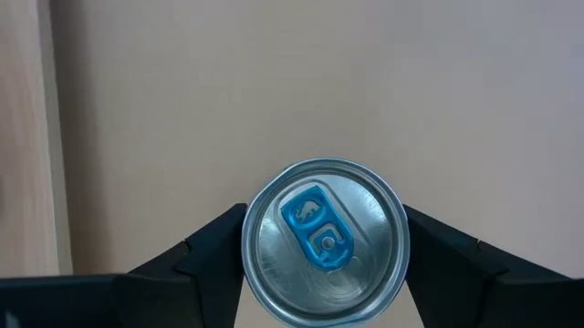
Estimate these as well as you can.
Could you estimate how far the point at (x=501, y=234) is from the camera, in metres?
0.245 metres
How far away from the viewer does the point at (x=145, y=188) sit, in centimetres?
22.6 centimetres
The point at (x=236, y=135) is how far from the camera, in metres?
0.239 metres
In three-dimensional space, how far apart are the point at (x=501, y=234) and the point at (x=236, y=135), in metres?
0.235 metres
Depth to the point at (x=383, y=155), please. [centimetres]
24.7 centimetres
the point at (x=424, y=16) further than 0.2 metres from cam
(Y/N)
Y
